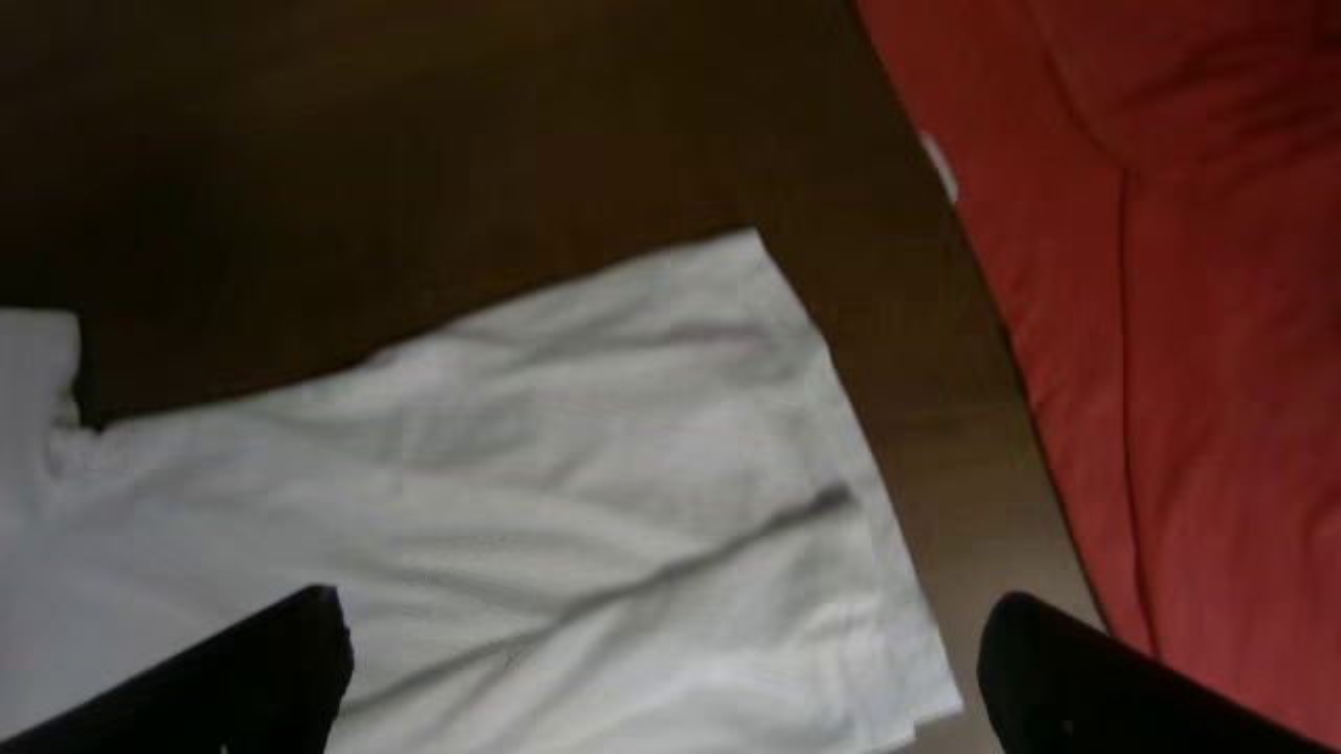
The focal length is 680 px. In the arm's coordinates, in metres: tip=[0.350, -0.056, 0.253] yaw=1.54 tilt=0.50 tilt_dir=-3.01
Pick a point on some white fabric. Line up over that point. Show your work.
White fabric: at (575, 491)
Spot straight below the gripper: (712, 472)
Offset right in the image: about -0.075 m
Offset up in the image: about -0.011 m
Image right, in the arm's axes = (cos(yaw), sin(yaw)) = (cos(1.54), sin(1.54)) = (0.031, 1.000)
Image up, in the arm's axes = (-sin(yaw), cos(yaw)) = (-1.000, 0.031)
Move = offset right * image right + offset up * image up = -0.075 * (0.031, 1.000) + (-0.011) * (-1.000, 0.031) = (0.009, -0.075) m
New position = tip + move = (0.350, -0.056) + (0.009, -0.075) = (0.359, -0.131) m
Distance to move = sqrt(0.009^2 + (-0.075)^2) = 0.076 m
Lined up already (within 0.02 m)? 0.076 >= 0.02, so no
